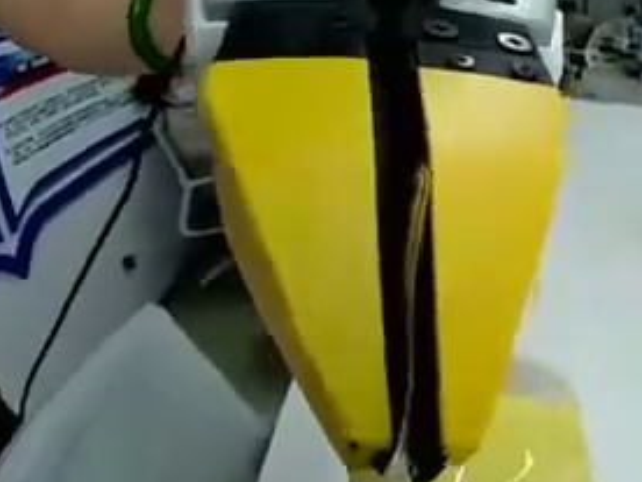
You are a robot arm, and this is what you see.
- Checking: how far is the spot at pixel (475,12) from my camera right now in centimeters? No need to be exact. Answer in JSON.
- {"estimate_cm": 9}
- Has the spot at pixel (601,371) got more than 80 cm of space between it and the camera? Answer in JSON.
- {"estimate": false}
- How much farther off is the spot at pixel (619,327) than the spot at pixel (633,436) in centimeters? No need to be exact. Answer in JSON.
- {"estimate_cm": 13}
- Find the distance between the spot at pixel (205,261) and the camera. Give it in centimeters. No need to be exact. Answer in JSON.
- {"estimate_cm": 227}
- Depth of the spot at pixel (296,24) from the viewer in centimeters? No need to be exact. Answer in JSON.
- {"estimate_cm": 8}
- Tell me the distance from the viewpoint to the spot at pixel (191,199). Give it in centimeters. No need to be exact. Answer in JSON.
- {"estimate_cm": 197}
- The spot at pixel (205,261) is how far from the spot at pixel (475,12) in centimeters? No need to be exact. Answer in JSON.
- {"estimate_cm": 226}
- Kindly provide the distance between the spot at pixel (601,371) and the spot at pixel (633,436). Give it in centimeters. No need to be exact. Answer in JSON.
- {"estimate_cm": 9}
